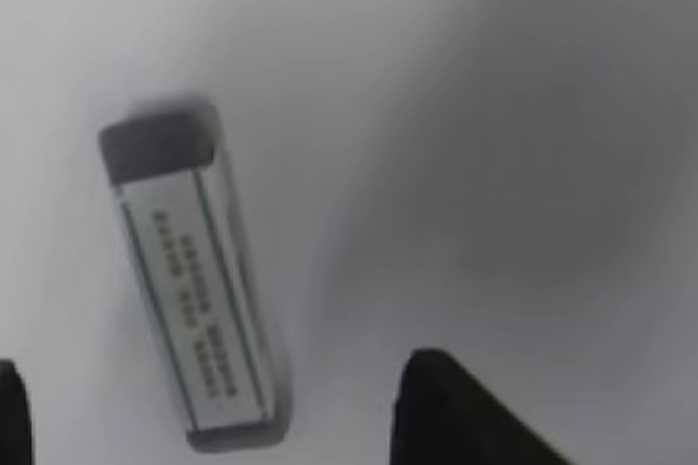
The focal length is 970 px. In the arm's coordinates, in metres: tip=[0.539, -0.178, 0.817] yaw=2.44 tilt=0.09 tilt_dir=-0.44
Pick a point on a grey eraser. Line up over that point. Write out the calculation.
Grey eraser: pixel (190, 285)
Going straight down, the gripper lands at: (226, 311)
Error right in the picture ≈ -0.005 m
Error up in the picture ≈ 0.005 m
Picture right, in the arm's axes = (cos(yaw), sin(yaw)) = (cos(2.44), sin(2.44)) = (-0.764, 0.645)
Picture up, in the arm's axes = (-sin(yaw), cos(yaw)) = (-0.645, -0.764)
Move = error right * picture right + error up * picture up = -0.005 * (-0.764, 0.645) + 0.005 * (-0.645, -0.764) = (0.001, -0.007) m
New position = tip + move = (0.539, -0.178) + (0.001, -0.007) = (0.540, -0.185) m
Distance to move = sqrt(0.001^2 + (-0.007)^2) = 0.007 m
Lined up before moving (within 0.02 m)? 0.007 < 0.02, so yes
